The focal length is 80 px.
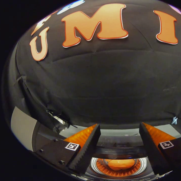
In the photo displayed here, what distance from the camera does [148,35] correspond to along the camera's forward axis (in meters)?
0.25

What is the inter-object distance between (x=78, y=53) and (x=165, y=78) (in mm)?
593

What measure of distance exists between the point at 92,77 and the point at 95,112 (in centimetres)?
40.8

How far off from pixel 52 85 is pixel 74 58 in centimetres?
38.7

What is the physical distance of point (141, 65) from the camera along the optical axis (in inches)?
14.83

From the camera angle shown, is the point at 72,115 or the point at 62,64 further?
the point at 72,115

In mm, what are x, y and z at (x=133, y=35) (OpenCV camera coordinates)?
(184, -342, 285)

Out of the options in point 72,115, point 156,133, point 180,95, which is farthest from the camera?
point 72,115

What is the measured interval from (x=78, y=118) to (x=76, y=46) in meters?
0.89

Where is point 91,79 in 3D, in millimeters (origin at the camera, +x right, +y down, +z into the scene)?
(5, -85, 533)

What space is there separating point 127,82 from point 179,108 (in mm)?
713

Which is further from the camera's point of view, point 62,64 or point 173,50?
point 62,64

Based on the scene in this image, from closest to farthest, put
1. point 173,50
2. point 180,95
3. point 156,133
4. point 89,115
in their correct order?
point 156,133 < point 173,50 < point 180,95 < point 89,115

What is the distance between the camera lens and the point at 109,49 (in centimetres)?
37.9

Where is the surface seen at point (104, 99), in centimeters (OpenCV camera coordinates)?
(10.9, 7.6, 61.2)

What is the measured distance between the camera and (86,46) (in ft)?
1.33

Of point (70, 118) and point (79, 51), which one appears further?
point (70, 118)

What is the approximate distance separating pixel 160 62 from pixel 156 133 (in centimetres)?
47.6

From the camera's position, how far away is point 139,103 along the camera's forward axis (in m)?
0.54

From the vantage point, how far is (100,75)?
0.50 m

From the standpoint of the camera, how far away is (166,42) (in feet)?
0.72

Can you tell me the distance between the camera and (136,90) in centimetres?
48.2

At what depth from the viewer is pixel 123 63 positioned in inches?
16.00
